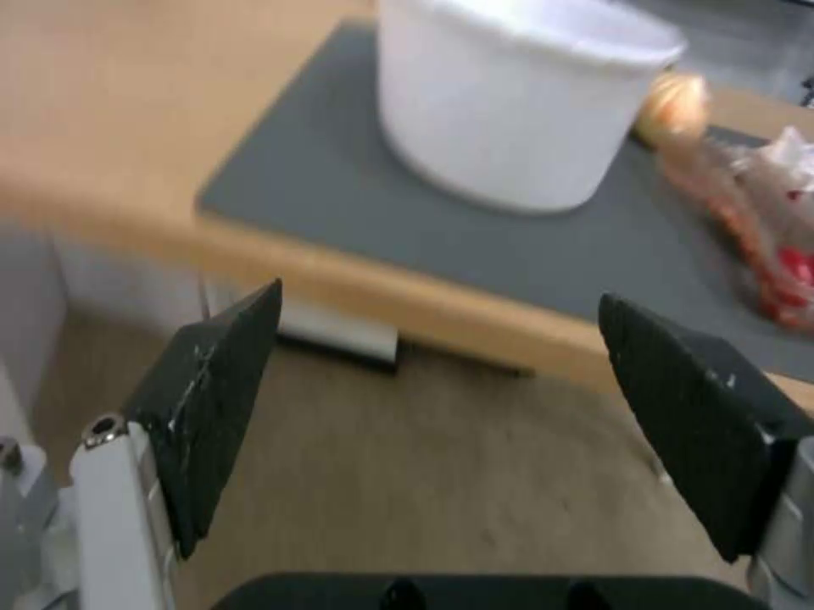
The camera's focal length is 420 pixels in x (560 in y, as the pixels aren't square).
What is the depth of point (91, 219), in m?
0.260
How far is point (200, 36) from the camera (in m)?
0.413
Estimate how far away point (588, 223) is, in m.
0.308
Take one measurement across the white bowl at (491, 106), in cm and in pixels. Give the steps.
Actual size: about 18.9 cm
Edge pixels: (378, 106), (639, 106)
Size in the image = 639 - 378 = 261 px
